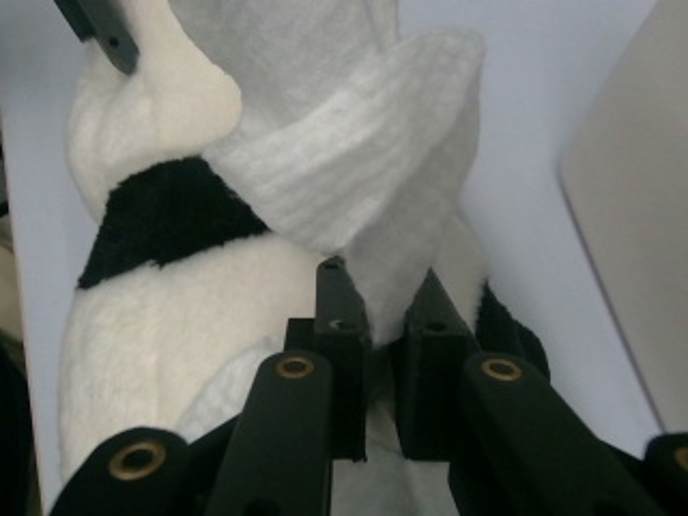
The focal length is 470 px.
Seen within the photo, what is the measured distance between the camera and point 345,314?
0.272 feet

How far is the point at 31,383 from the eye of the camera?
0.786 ft

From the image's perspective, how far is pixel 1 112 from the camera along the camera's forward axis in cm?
29.7

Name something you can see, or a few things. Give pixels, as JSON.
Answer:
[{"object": "white knitted scarf", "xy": [353, 170]}]

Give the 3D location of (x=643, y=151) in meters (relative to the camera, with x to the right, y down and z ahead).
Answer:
(0.120, -0.043, 0.191)

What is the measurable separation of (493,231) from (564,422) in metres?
0.210

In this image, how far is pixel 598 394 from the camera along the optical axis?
23.1 centimetres

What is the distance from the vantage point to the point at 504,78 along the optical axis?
293mm

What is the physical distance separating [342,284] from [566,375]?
0.612ft

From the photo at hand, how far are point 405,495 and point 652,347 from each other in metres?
0.180

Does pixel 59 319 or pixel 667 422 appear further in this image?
pixel 59 319

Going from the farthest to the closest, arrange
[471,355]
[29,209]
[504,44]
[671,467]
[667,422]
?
[504,44], [29,209], [667,422], [471,355], [671,467]

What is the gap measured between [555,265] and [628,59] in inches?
4.09

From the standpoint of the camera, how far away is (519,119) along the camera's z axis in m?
0.282

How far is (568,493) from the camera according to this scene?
4.9cm

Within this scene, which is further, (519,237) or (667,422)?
(519,237)

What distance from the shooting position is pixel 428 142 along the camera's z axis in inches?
3.48

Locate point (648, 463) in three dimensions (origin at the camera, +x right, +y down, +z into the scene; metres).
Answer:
(0.036, 0.025, 0.057)
